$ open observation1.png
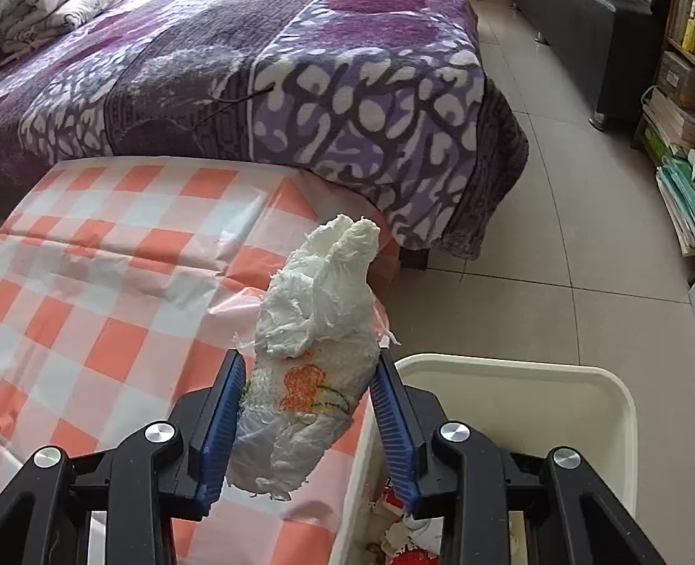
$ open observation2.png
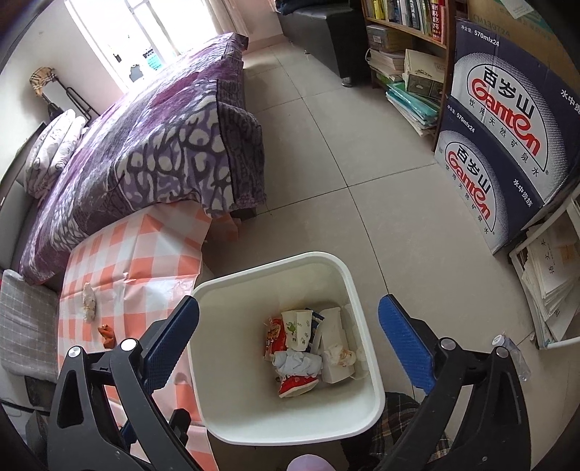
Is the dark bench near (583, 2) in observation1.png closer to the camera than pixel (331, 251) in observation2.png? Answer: No.
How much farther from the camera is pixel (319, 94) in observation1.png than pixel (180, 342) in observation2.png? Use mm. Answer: 325 mm.
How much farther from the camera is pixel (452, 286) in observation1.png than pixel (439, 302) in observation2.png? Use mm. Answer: 215 mm.
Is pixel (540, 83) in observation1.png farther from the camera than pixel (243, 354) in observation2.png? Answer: Yes.
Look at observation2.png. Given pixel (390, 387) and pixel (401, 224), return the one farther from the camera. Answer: Pixel (401, 224).
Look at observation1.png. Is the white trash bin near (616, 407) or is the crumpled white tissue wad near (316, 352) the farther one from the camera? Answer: The white trash bin.
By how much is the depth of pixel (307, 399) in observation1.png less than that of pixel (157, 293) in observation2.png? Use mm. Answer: 202 mm.
